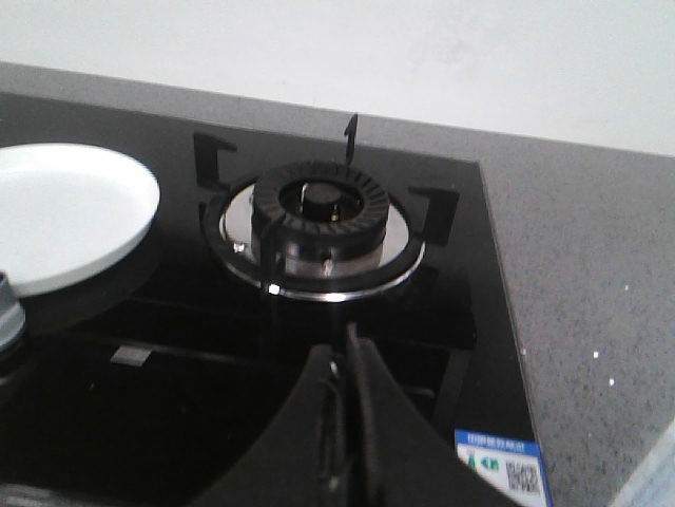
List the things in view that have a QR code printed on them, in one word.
Sticker
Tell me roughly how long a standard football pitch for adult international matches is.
It is roughly 100 to 110 metres long.
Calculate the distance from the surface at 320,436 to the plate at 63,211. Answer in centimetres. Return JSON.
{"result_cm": 40.3}
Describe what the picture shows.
A black gas stove with a round burner sits on a speckled grey countertop, with a white plate at the left and dark gripper fingers at the bottom.
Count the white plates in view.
There is one white plate in view.
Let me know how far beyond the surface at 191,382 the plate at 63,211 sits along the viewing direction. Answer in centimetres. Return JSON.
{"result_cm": 11.8}
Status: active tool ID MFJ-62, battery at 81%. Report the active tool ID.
The active tool ID is MFJ-62.
